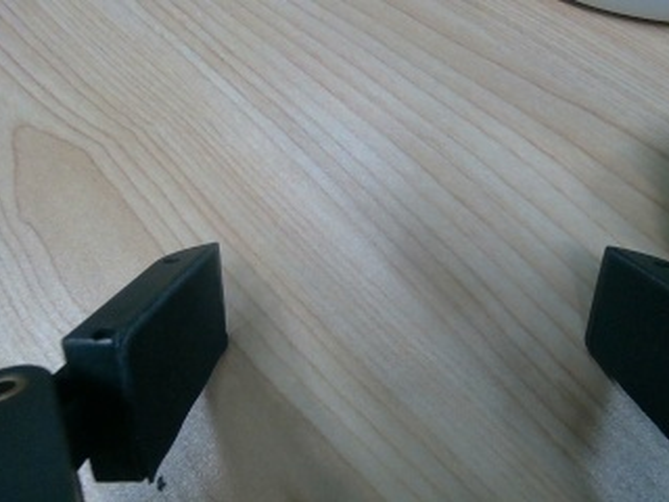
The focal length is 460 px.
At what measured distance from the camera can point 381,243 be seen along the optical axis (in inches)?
4.38

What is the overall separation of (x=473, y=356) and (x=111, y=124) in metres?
0.118

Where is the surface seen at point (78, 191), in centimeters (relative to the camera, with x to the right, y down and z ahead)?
(-6.8, -1.6, 12.4)

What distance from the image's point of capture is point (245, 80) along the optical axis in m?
0.141

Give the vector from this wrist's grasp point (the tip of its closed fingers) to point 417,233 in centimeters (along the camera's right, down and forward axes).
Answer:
(0.5, -1.1, 0.0)

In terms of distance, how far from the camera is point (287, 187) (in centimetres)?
12.1

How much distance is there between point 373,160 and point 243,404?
70 mm

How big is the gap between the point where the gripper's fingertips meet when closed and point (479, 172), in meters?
0.037

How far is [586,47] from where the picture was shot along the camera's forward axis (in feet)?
0.459

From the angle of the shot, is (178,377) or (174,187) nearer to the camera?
(178,377)

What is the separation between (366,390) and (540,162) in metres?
0.077

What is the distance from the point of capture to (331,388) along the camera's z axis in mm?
96

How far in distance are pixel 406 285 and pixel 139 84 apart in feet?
0.339

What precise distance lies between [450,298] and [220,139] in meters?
0.077

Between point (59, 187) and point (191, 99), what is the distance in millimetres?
44

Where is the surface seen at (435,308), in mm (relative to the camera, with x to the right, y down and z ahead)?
(23, 13, 103)

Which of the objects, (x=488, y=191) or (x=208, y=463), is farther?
(x=488, y=191)

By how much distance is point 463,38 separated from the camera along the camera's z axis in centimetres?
14.5

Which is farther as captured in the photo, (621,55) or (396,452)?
(621,55)

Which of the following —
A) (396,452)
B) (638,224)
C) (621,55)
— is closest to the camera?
(396,452)

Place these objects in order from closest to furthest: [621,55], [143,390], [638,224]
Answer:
[143,390]
[638,224]
[621,55]

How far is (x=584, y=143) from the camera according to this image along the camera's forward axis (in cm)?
12.2

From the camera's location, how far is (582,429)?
0.089 metres

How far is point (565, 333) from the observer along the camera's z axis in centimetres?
9.8

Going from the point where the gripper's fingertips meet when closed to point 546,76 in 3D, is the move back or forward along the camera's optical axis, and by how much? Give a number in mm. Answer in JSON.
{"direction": "forward", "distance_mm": 23}

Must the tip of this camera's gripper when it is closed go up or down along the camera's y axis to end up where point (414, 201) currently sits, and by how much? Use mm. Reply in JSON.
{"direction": "up", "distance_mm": 19}

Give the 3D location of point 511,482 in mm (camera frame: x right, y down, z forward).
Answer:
(34, 45, 85)
